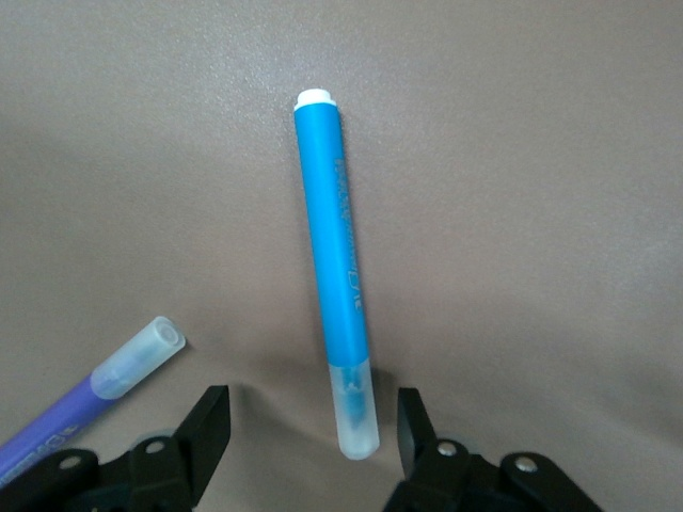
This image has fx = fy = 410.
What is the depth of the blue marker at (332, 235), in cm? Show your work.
Actual span ~ 13.3 cm
Edges: (313, 90), (363, 458)
Span in the image = sqrt((363 - 313)**2 + (458 - 90)**2) = 371 px
Distance from the camera = focal length * actual span / span in the image = 410 * 13.3 / 371 = 14.7 cm
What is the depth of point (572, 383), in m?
0.153
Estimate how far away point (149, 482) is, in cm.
9.7
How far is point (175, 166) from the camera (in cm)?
15.9
